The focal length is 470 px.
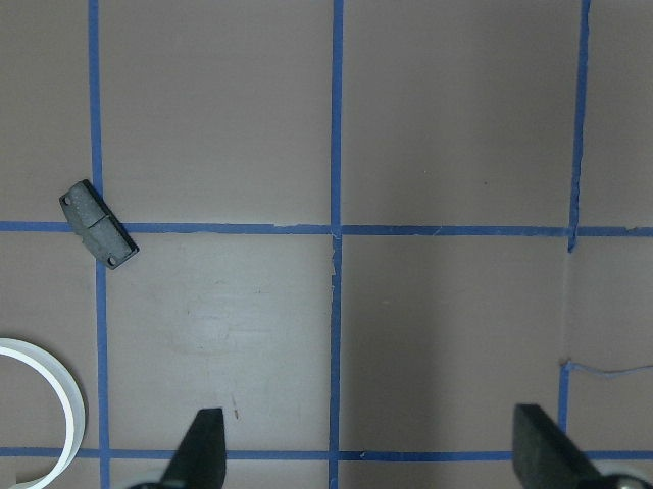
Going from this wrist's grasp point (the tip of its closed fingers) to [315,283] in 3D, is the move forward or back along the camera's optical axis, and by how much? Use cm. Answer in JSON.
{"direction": "forward", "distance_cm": 32.6}

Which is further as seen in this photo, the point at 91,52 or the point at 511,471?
the point at 511,471

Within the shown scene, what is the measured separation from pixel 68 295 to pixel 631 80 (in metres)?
0.610

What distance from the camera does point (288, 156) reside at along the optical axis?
476 millimetres

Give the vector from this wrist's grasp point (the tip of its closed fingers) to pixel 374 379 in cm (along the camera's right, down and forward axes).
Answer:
(3.5, 8.2, 33.5)

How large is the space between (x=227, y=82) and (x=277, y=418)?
0.349 m

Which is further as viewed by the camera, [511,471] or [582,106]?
[511,471]

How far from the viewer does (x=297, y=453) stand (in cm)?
50.0

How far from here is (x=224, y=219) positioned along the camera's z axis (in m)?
0.481

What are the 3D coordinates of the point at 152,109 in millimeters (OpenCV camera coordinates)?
(-176, -137, 471)

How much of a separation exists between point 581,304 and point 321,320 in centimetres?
26.9

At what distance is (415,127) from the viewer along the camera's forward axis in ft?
1.557

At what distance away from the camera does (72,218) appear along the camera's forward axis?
18.62 inches

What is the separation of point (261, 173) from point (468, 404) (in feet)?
1.060

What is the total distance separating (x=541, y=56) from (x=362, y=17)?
18.2 centimetres

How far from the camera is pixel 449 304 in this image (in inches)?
19.25

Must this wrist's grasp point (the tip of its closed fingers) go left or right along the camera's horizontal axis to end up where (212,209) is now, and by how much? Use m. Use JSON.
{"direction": "left", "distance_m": 0.130}

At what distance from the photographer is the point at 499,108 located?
0.474 m

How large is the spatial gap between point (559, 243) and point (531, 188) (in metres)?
0.064

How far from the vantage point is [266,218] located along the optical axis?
481mm

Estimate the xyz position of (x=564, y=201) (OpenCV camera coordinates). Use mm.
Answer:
(240, -46, 482)

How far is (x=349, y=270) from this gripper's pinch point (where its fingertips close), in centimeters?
32.7

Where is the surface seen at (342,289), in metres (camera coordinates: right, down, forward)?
(0.014, 0.045, 0.487)

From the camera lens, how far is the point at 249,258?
484mm
